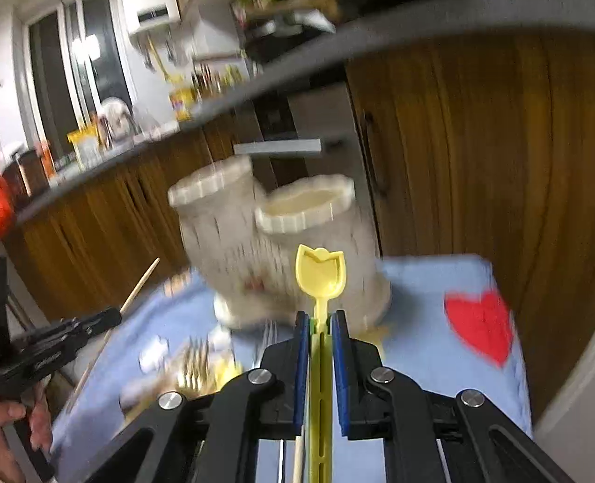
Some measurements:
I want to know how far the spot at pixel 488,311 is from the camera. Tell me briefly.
I'd estimate 20.3 centimeters.
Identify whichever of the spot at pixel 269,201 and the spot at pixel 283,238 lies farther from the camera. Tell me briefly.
That's the spot at pixel 269,201.
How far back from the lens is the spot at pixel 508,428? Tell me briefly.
That's 4.7 centimeters.
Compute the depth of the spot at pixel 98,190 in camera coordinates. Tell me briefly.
Somewhere near 109.1 centimeters.
